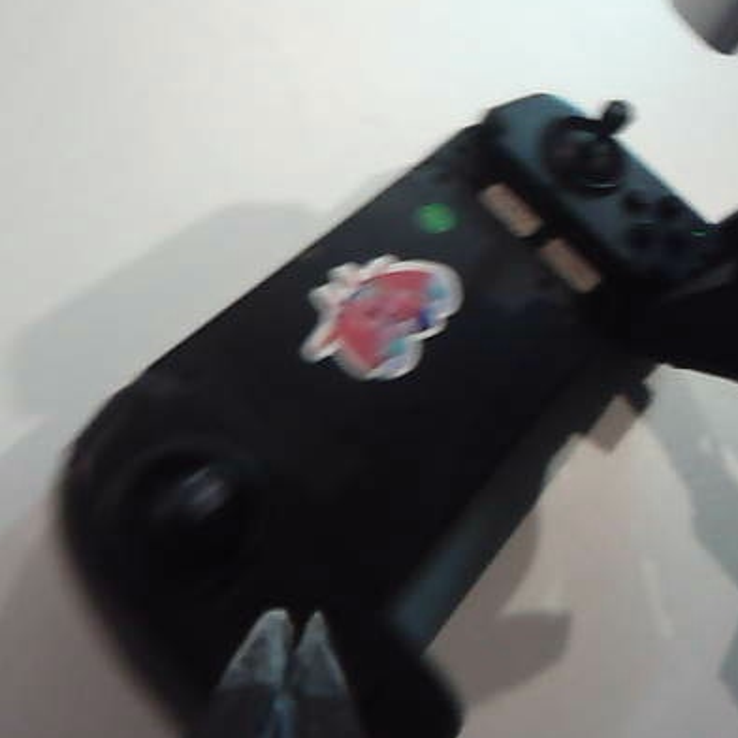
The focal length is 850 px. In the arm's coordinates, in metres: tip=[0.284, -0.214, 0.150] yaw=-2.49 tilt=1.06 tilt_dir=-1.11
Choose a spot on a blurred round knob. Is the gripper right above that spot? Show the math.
Blurred round knob: pixel (196, 499)
Going straight down, the gripper lands at: (153, 728)
Offset right in the picture ~ -0.002 m
Offset up in the picture ~ 0.042 m
Picture right, in the arm's axes = (cos(yaw), sin(yaw)) = (cos(-2.49), sin(-2.49)) = (-0.795, -0.606)
Picture up, in the arm's axes = (-sin(yaw), cos(yaw)) = (0.606, -0.795)
Move = offset right * picture right + offset up * picture up = -0.002 * (-0.795, -0.606) + 0.042 * (0.606, -0.795) = (0.027, -0.032) m
Goal = tip + move = (0.284, -0.214) + (0.027, -0.032) = (0.311, -0.246) m
Length of the move = sqrt(0.027**2 + (-0.032)**2) = 0.042 m
Lined up (within 0.02 m)? 0.042 >= 0.02, so no
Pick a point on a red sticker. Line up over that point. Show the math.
Red sticker: pixel (386, 313)
Going straight down, the gripper lands at: (153, 728)
Offset right in the picture ~ 0.045 m
Offset up in the picture ~ 0.103 m
Picture right, in the arm's axes = (cos(yaw), sin(yaw)) = (cos(-2.49), sin(-2.49)) = (-0.795, -0.606)
Picture up, in the arm's axes = (-sin(yaw), cos(yaw)) = (0.606, -0.795)
Move = offset right * picture right + offset up * picture up = 0.045 * (-0.795, -0.606) + 0.103 * (0.606, -0.795) = (0.027, -0.109) m
Goal = tip + move = (0.284, -0.214) + (0.027, -0.109) = (0.311, -0.323) m
Length of the move = sqrt(0.027**2 + (-0.109)**2) = 0.112 m
Lined up before the move (within 0.02 m)? 0.112 >= 0.02, so no
